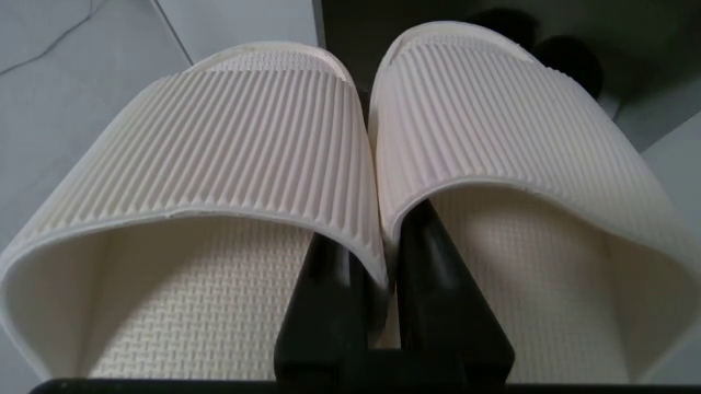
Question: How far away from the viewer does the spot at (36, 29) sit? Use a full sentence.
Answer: Measured from the camera, the spot at (36, 29) is 46.6 inches away.

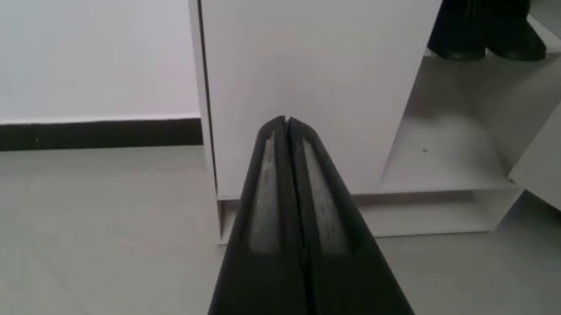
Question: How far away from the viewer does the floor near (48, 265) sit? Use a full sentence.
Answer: Measured from the camera, the floor near (48, 265) is 27.3 inches away.

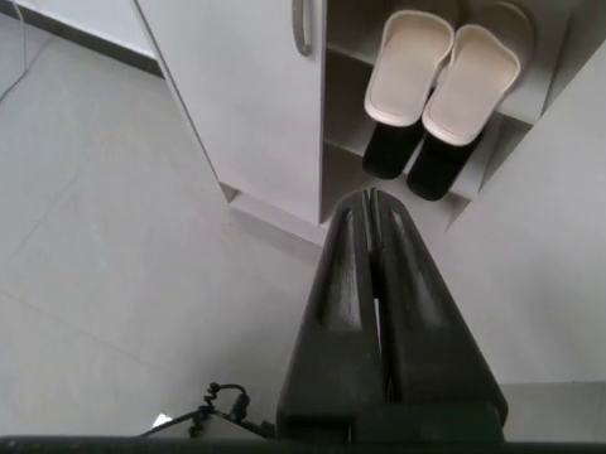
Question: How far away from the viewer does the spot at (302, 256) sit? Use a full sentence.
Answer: Measured from the camera, the spot at (302, 256) is 42.6 inches away.

